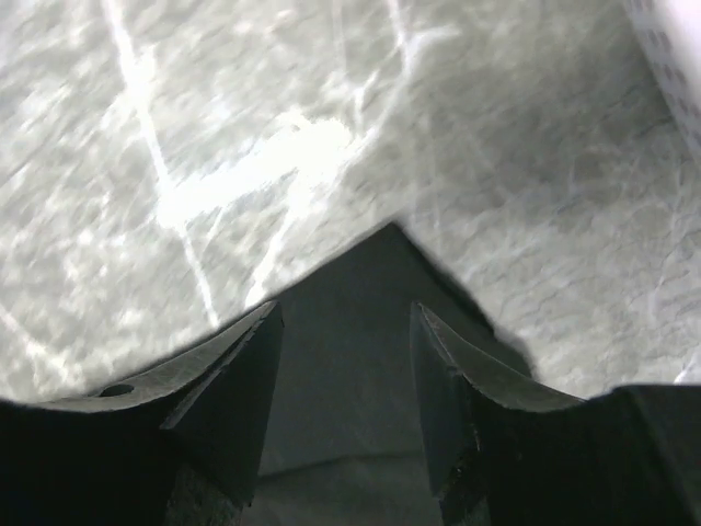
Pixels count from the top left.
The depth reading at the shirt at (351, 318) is 8.3 in.
